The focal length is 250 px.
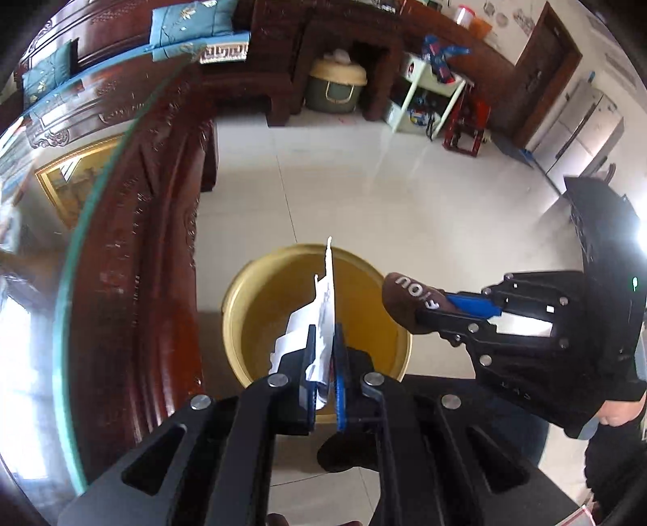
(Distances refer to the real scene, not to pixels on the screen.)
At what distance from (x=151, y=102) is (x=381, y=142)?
4.037 feet

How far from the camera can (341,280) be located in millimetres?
463

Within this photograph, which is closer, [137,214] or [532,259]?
[137,214]

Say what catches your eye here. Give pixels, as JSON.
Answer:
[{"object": "torn white paper", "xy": [324, 307]}]

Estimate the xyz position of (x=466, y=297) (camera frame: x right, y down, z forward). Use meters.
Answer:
(0.101, 0.019, 0.156)

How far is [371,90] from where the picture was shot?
1144 millimetres

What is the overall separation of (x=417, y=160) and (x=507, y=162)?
4.907ft

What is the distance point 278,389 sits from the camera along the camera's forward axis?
0.073 m

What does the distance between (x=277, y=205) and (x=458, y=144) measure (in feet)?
4.893

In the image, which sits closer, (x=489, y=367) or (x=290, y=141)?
(x=489, y=367)

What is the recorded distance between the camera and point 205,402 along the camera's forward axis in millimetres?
64

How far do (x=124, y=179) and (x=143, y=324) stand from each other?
146 mm

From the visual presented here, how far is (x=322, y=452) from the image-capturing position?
45.3 cm

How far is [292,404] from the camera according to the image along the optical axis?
0.234 ft

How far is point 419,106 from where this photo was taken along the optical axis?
124.4 centimetres

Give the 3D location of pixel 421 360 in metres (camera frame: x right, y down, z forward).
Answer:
(0.284, 0.265, 0.658)

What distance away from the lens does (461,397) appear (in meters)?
0.063

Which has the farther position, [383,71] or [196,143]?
[383,71]
